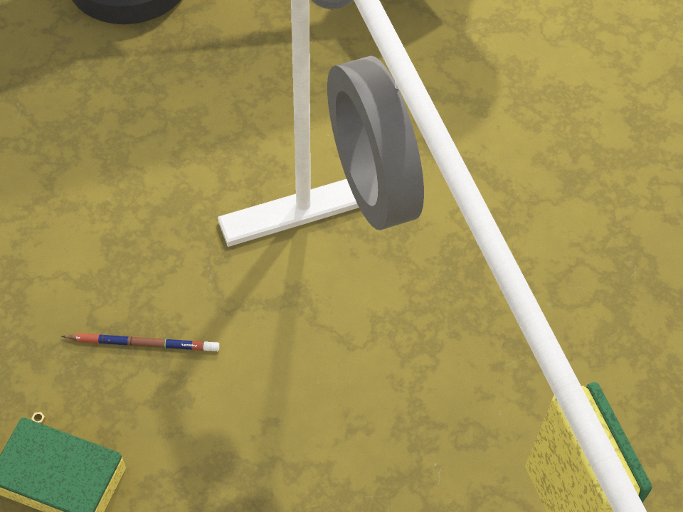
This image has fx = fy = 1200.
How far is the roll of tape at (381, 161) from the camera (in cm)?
74.4
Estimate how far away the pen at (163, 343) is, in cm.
107.1
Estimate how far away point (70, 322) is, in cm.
107.2
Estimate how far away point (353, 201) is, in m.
1.131
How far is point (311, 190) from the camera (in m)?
1.137
